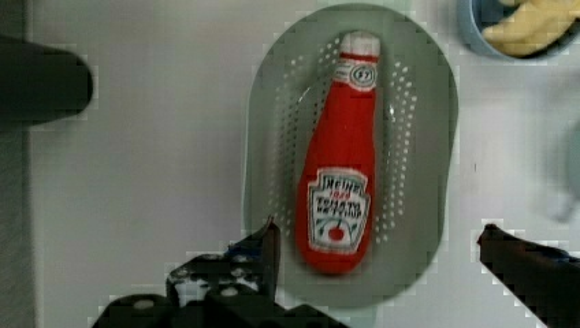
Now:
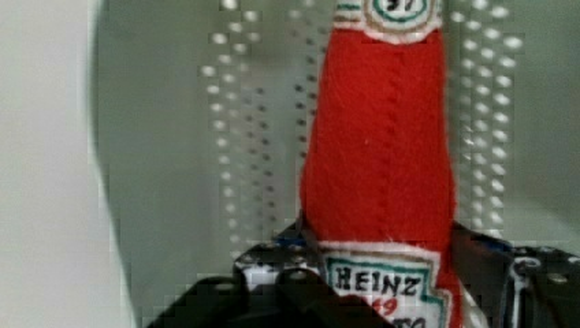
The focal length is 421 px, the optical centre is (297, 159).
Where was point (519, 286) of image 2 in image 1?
on the gripper
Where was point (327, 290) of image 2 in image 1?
on the gripper
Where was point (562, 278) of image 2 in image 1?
on the gripper
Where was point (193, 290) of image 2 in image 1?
on the gripper
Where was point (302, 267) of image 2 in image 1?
on the gripper
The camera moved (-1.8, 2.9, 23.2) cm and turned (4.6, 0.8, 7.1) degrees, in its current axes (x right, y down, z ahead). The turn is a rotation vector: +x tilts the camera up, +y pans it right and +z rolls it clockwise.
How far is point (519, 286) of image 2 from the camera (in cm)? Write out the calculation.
Match in image 1: it moves with the camera, so can't triangulate
Depth ≈ 11.7 cm
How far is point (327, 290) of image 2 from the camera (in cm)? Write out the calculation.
Match in image 1: it moves with the camera, so can't triangulate
Depth ≈ 10.3 cm
